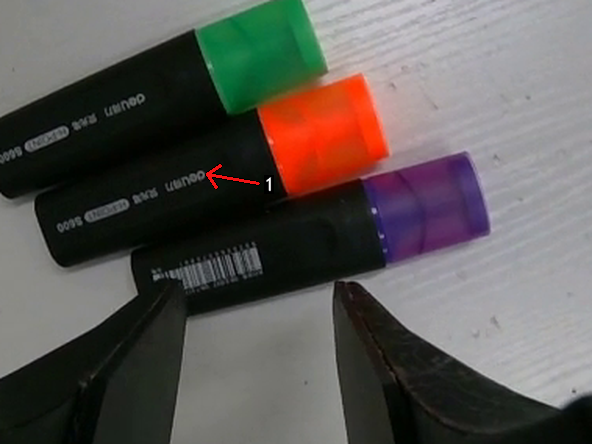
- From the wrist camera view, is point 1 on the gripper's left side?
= Yes
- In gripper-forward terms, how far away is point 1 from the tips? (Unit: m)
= 0.040
